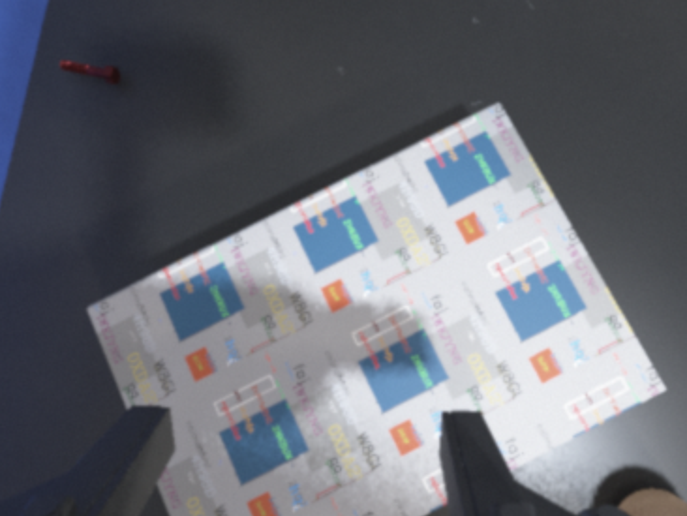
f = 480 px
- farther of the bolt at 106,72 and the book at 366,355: bolt
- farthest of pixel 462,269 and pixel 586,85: pixel 586,85
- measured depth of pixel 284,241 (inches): 7
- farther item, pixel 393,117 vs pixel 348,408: pixel 393,117
